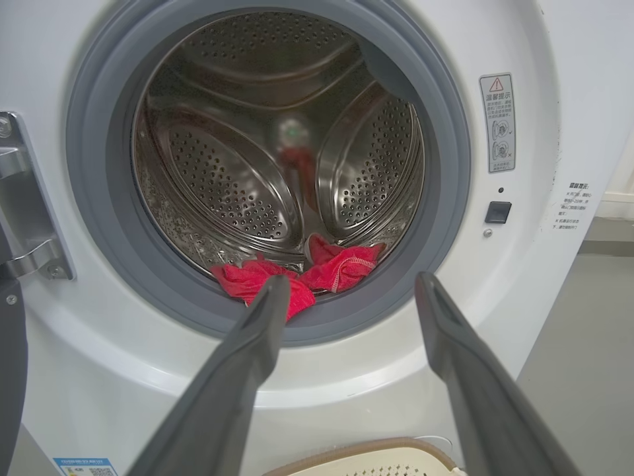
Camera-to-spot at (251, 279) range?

Approx. 0.393 m

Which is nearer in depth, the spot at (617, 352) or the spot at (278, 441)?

The spot at (278, 441)

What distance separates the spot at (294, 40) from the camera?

Approx. 0.541 m

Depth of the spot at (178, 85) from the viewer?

Approx. 0.582 m

